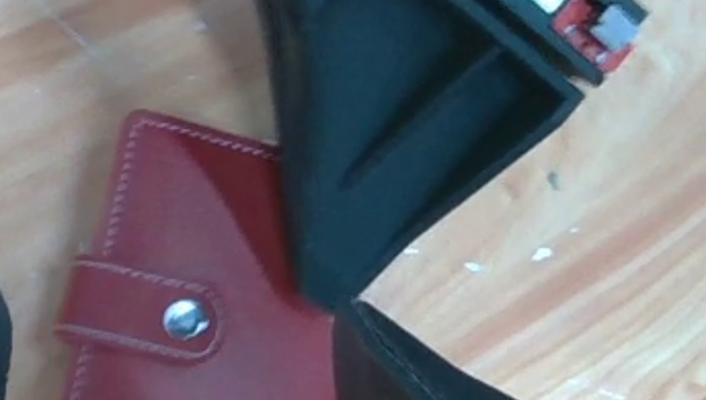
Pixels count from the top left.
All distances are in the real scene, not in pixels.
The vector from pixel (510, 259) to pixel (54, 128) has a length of 6 inches.
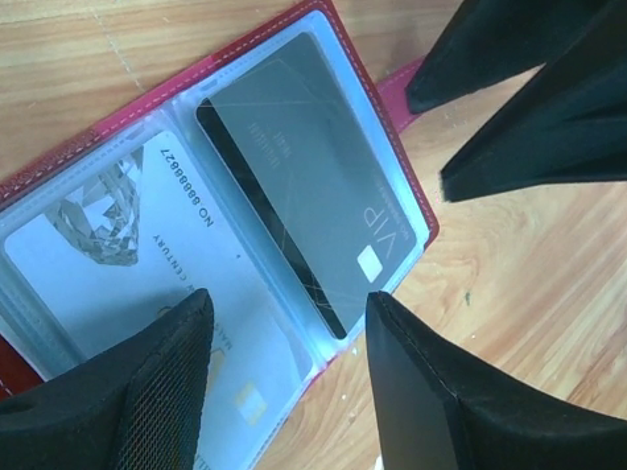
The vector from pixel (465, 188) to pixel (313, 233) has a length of 2 inches.
